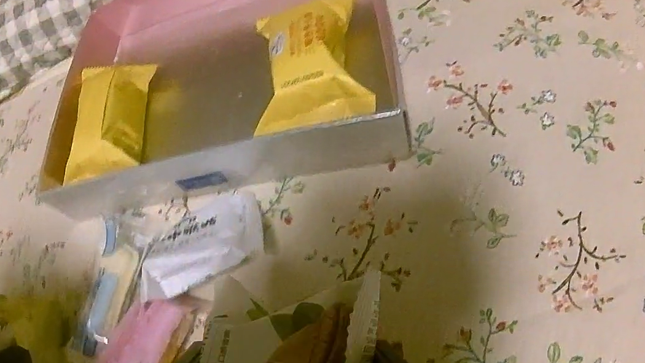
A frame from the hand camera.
Q: Given that the pink box @ (192,24) won't move, must the floral cloth @ (581,220) go left or right to reach it?
A: left
Q: Quick one: is the pink box @ (192,24) closer to the lens than the white nut packet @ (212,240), or farther?
A: farther
Q: Compared to the pink box @ (192,24), which way vertically is the floral cloth @ (581,220) in the image, down or up?
A: down
Q: To place the white nut packet at the floral cloth @ (581,220), which direction across the image would it travel, left or right?
A: right
Q: For the pink box @ (192,24) to reach the white nut packet, which vertical direction in the image does it need to move?
A: down
